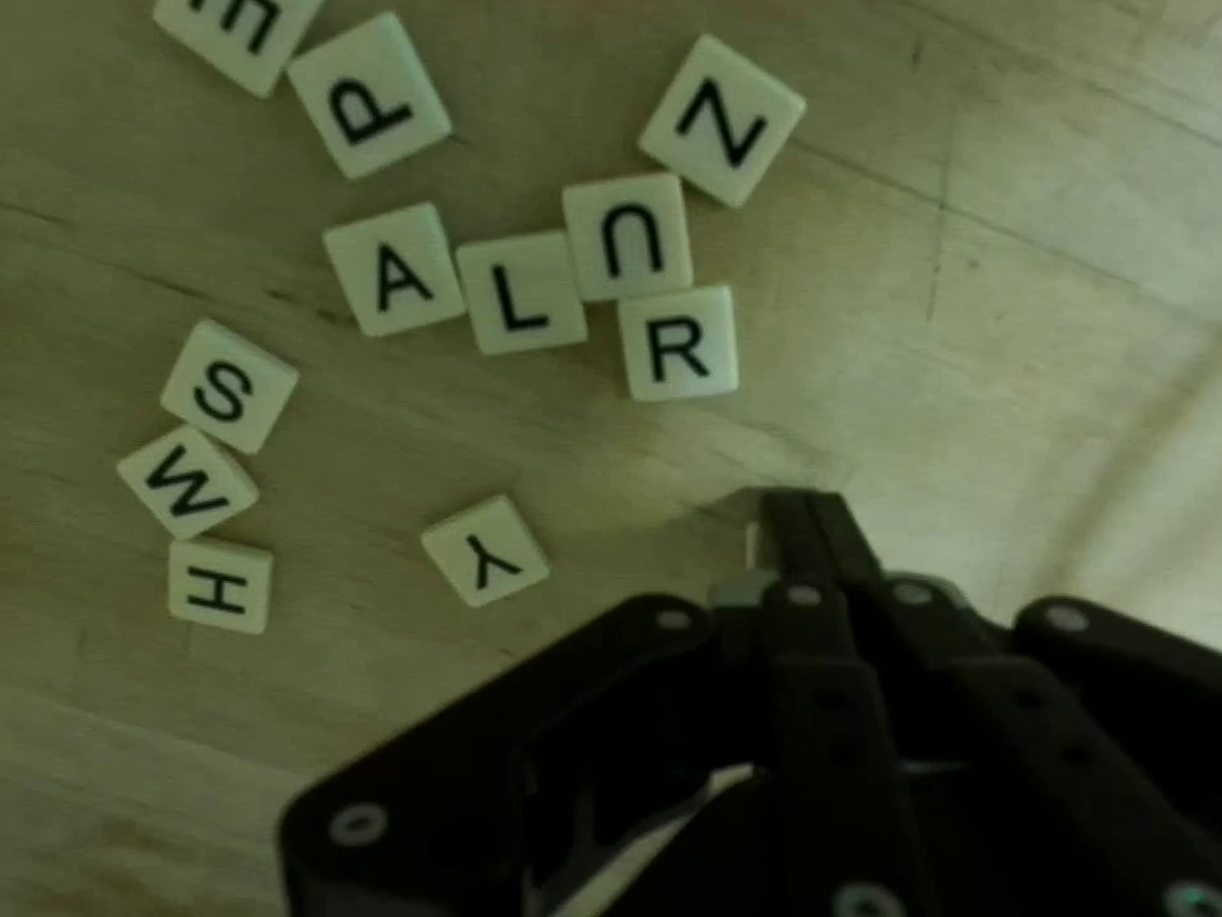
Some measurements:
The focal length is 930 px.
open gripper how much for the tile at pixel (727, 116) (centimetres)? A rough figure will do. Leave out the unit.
2
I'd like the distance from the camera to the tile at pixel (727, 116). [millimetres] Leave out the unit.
139
